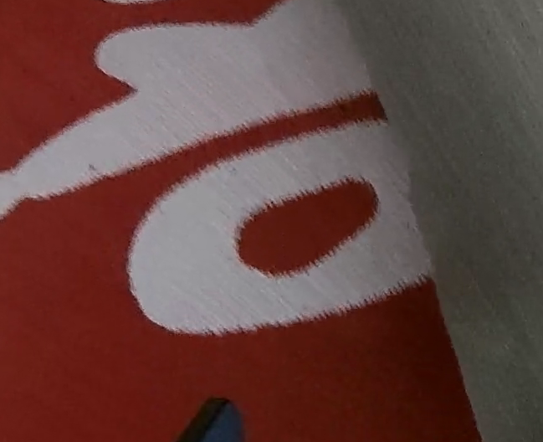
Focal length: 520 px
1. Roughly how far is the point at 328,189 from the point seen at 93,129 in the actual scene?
approx. 9.1 centimetres
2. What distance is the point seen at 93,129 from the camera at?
approx. 18.2 centimetres
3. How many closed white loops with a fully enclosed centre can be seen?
There is one.
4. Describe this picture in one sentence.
A close view shows a red surface with large white rounded shapes on it, a plain greyish area along the right side, and the tip of a dark object at the bottom edge.
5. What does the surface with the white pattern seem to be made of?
Woven or knitted fabric
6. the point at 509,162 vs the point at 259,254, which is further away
the point at 259,254
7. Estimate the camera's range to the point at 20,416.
approx. 16.5 centimetres
